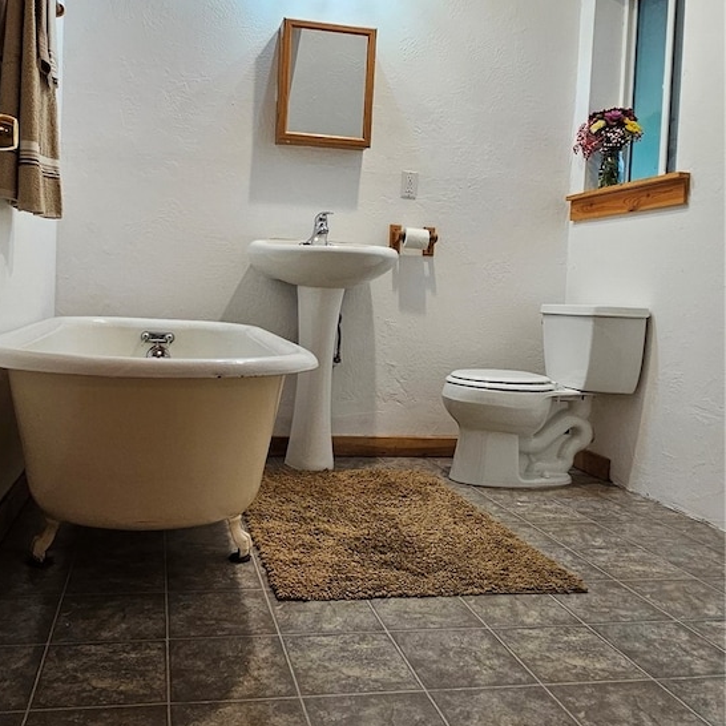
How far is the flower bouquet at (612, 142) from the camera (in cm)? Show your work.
Edges: (608, 108), (608, 187)
Real size ≈ 29.2 cm
Size in the image = 187 - 108 = 79 px
Focal length ≈ 780 px
Depth = focal length × real size / size in the image = 780 × 29.2 / 79 = 288.3 cm
